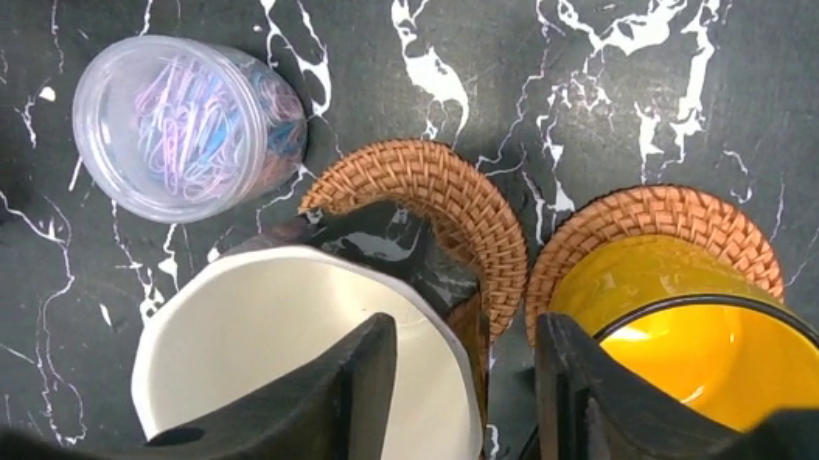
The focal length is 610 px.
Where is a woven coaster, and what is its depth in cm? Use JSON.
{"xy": [420, 174], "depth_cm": 24.4}
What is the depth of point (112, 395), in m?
0.281
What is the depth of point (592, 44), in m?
0.233
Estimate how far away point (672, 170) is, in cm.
24.5
